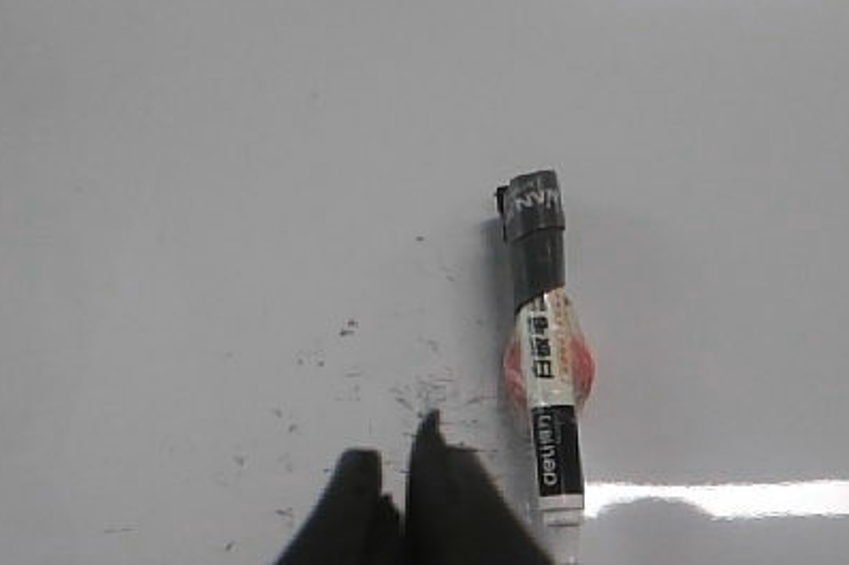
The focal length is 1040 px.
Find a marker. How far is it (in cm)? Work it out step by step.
Location: (547, 363)
Edges: (512, 181), (580, 528)
Size in the image = √((580 - 512)² + (528 - 181)²) = 354 px
Actual size ≈ 11.5 cm
Distance = focal length × actual size / size in the image = 1040 × 11.5 / 354 = 33.8 cm
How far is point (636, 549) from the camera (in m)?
0.34
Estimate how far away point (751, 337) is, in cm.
36.1
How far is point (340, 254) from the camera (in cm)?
37.3
